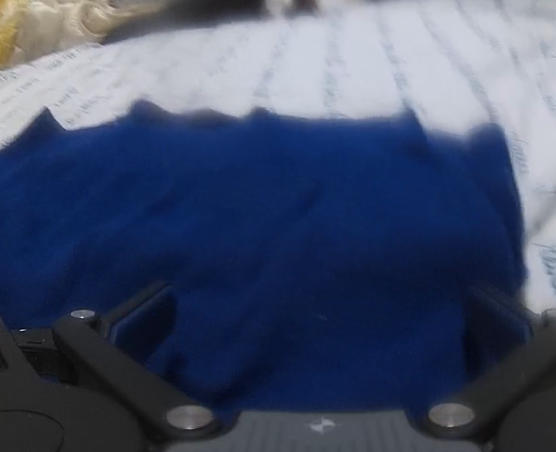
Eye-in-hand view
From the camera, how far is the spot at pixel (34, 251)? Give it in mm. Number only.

212

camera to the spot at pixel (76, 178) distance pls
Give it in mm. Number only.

262

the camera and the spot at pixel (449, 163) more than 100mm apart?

Yes

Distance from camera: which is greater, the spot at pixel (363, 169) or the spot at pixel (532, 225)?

spot at pixel (363, 169)

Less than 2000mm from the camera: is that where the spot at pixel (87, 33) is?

Yes

